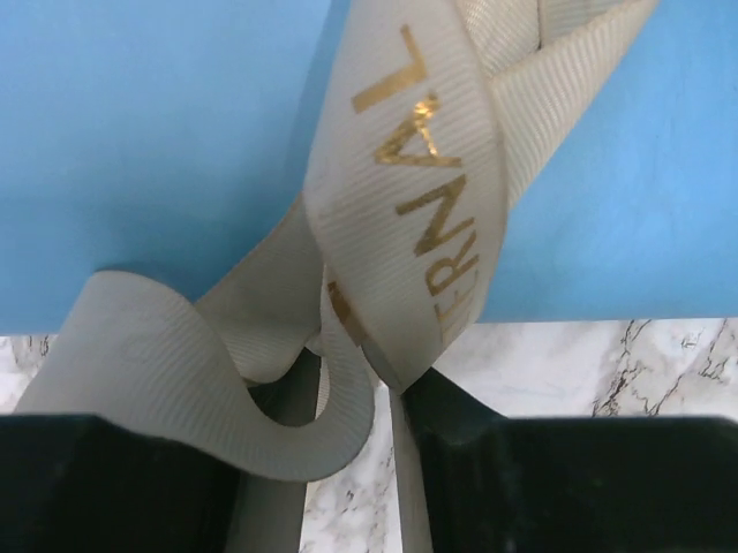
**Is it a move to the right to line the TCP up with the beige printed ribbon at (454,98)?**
Yes.

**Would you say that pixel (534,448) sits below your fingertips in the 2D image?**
Yes.

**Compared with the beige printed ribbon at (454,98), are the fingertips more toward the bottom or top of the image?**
Bottom.

